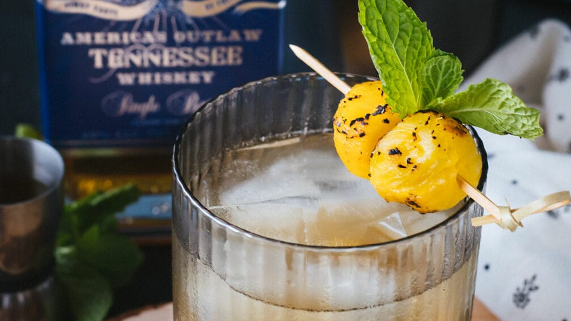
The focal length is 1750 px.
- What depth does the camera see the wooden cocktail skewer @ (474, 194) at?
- 44.2 cm
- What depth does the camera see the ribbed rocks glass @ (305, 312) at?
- 45.1 cm
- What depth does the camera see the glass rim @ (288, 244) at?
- 43.7 cm
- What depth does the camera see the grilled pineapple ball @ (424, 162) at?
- 43.7 cm
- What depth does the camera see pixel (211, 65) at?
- 63.2 cm
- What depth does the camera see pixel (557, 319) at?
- 55.1 cm
